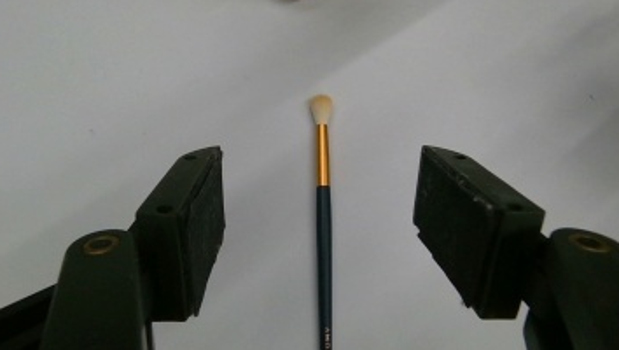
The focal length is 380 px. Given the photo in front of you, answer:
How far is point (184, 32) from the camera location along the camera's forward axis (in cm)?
21.8

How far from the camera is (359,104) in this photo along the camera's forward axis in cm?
22.7

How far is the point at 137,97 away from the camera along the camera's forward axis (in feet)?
0.667

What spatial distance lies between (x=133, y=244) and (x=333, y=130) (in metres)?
0.160

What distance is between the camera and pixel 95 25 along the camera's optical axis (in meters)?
0.209

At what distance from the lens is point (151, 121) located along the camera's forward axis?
0.660 feet

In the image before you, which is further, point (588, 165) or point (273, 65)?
point (588, 165)

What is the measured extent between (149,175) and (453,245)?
0.516 ft

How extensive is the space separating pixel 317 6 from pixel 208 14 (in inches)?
2.66

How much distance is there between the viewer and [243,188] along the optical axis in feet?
0.661

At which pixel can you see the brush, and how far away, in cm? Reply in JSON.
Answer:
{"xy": [324, 228], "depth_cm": 19.8}

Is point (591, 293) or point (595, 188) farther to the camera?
point (595, 188)

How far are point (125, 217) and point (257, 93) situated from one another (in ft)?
0.320

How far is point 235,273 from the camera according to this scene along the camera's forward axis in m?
0.189

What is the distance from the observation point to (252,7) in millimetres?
231

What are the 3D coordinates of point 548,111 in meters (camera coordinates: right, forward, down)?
(0.155, 0.251, -0.041)

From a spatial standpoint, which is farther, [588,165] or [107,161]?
[588,165]

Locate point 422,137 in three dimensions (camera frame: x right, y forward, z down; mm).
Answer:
(67, 229, -22)
